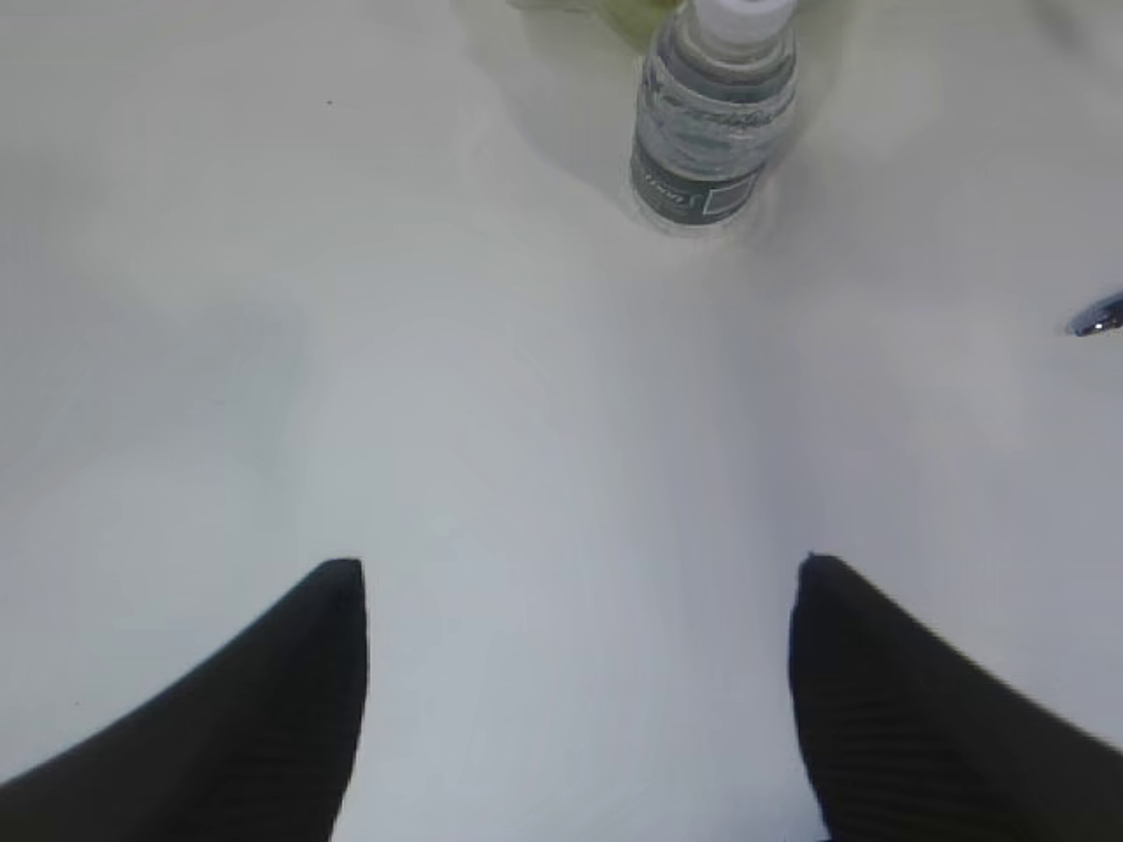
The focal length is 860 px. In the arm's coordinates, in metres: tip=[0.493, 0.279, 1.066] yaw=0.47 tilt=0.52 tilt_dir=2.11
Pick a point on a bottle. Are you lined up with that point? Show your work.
Bottle: at (715, 109)
Spot straight below the gripper: (593, 554)
Offset right in the picture ≈ 0.043 m
Offset up in the picture ≈ 0.160 m
Picture right, in the arm's axes = (cos(yaw), sin(yaw)) = (cos(0.47), sin(0.47)) = (0.892, 0.453)
Picture up, in the arm's axes = (-sin(yaw), cos(yaw)) = (-0.453, 0.892)
Move = offset right * picture right + offset up * picture up = 0.043 * (0.892, 0.453) + 0.160 * (-0.453, 0.892) = (-0.034, 0.162) m
New position = tip + move = (0.493, 0.279) + (-0.034, 0.162) = (0.459, 0.441) m
Length of the move = sqrt((-0.034)^2 + 0.162^2) = 0.166 m
Lined up (within 0.02 m)? 0.166 >= 0.02, so no
